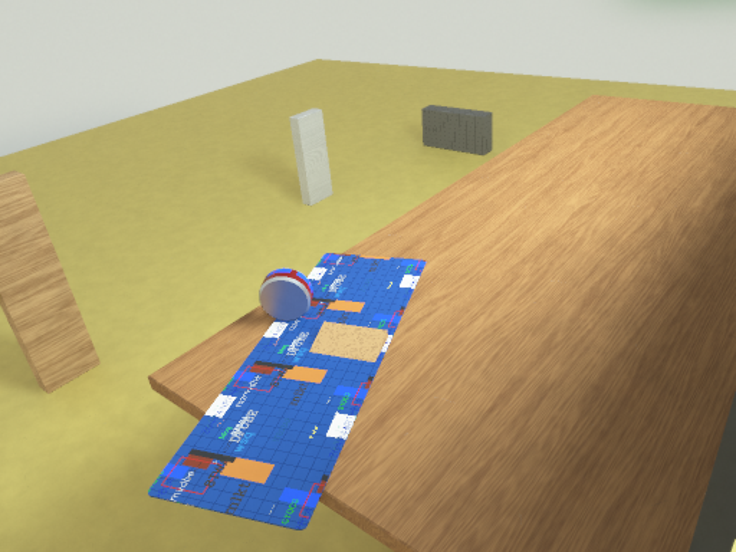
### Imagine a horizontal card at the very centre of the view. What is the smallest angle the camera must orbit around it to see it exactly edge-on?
31°.

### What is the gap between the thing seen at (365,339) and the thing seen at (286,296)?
0.037 m.

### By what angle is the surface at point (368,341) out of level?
13°.

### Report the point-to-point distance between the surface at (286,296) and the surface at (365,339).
0.150 m.

